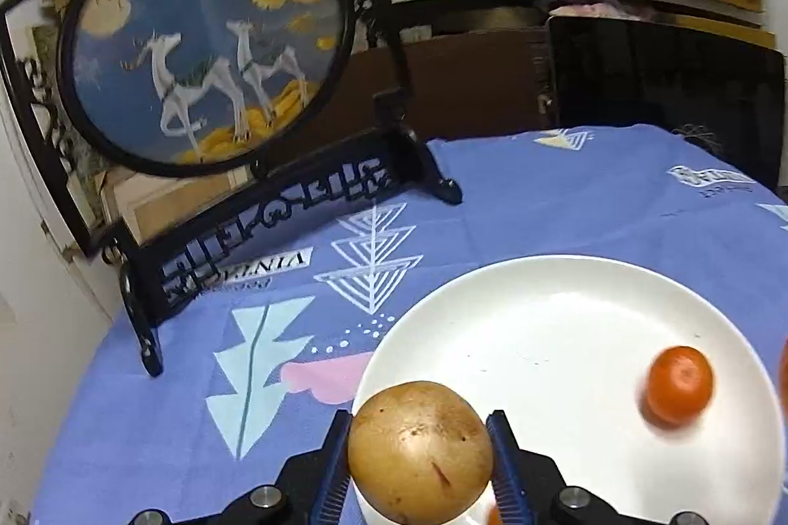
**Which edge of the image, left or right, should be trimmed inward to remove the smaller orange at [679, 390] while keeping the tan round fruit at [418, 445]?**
Right.

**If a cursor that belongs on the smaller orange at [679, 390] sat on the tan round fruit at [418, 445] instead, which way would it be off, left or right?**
Left.

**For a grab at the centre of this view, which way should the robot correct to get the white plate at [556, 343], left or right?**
Right.

